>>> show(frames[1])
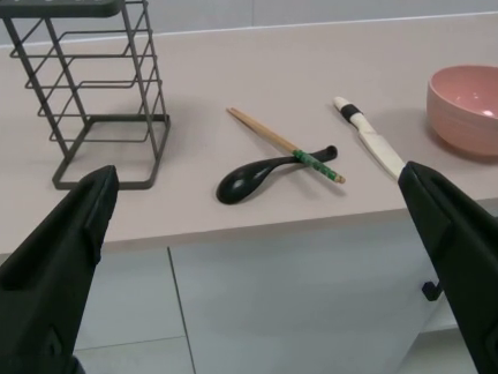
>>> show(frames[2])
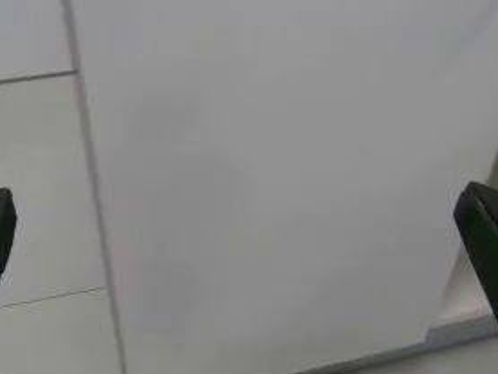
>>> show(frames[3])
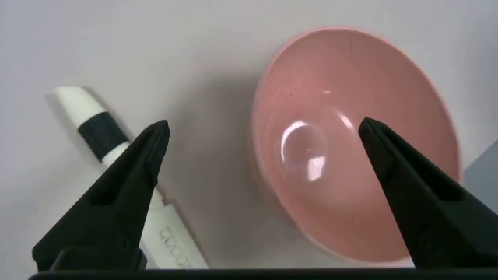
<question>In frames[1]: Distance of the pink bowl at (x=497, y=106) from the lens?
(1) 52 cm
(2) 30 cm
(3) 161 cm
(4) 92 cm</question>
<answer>1</answer>
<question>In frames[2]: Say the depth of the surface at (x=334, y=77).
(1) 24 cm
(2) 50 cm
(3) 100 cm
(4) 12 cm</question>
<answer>2</answer>
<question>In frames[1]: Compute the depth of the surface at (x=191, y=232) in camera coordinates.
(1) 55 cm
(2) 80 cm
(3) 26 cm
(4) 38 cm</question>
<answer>4</answer>
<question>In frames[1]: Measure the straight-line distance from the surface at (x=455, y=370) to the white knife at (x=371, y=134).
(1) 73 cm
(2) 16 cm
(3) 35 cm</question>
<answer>1</answer>
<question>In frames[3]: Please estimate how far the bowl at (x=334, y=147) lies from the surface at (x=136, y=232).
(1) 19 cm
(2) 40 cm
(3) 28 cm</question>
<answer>1</answer>
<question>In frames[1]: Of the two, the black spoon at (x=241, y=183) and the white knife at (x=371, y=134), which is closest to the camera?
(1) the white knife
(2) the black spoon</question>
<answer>2</answer>
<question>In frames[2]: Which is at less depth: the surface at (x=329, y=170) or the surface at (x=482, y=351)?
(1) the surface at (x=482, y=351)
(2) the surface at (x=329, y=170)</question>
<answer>2</answer>
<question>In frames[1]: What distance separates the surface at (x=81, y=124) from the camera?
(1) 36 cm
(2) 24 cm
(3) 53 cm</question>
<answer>3</answer>
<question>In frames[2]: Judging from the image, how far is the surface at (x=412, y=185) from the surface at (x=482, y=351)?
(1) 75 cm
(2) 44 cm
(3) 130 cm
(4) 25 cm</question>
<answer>2</answer>
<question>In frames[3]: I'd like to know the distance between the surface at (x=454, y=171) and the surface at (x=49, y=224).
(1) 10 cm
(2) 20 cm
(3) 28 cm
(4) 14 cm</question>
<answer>3</answer>
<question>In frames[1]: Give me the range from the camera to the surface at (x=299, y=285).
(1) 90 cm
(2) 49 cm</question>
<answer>2</answer>
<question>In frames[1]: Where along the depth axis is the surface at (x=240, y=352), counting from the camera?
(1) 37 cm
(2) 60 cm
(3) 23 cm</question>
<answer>2</answer>
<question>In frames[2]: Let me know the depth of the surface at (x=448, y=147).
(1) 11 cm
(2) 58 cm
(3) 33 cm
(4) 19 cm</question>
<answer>2</answer>
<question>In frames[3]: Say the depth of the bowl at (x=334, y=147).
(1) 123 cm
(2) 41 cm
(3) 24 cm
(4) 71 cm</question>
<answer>3</answer>
